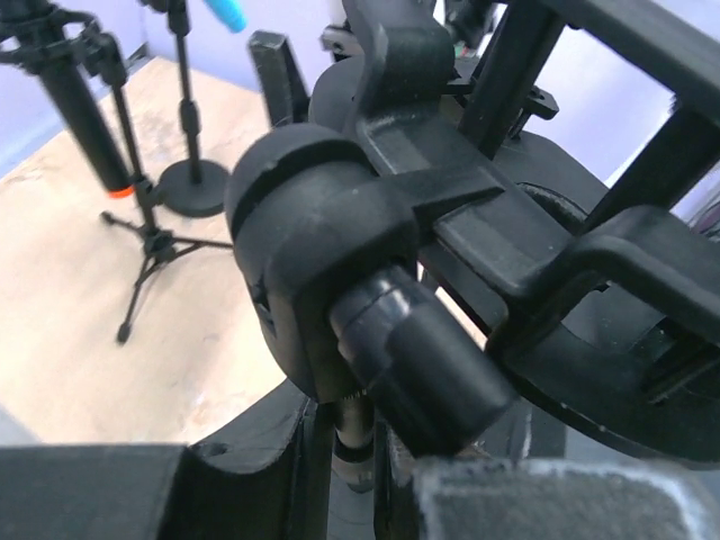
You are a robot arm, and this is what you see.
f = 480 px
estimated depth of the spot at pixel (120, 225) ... 66.4 cm
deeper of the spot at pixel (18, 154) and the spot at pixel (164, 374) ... The spot at pixel (18, 154)
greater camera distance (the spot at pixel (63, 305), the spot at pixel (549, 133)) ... The spot at pixel (549, 133)
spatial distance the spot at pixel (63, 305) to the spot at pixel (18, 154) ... 27.9 cm
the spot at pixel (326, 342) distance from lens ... 7.8 cm
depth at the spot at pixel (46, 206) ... 66.3 cm
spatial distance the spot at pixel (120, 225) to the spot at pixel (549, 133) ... 67.9 cm
